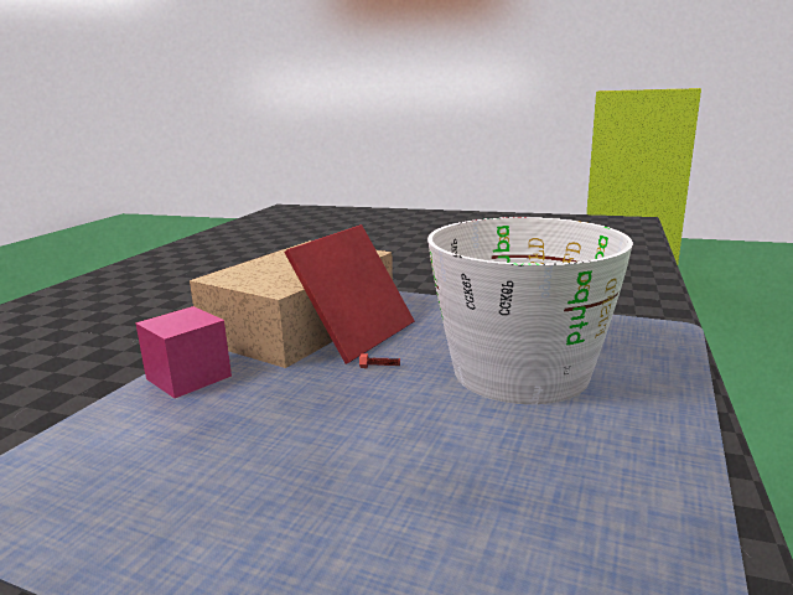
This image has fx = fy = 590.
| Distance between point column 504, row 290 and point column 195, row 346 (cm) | 18.1 |
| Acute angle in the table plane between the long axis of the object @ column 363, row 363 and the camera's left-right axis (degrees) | 7 |
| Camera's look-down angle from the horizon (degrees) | 19 |
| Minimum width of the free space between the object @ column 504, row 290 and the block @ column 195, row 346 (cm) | 12.8 |
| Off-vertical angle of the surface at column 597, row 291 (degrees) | 9 |
